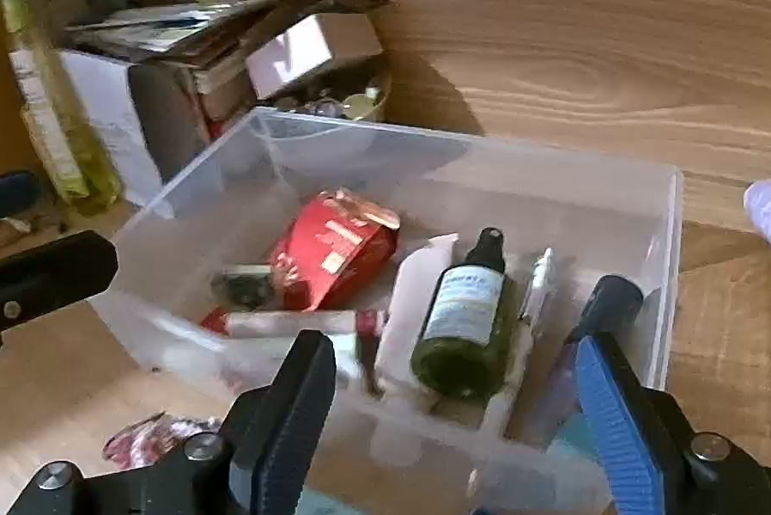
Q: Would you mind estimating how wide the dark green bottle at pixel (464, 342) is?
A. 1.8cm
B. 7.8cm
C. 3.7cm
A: C.
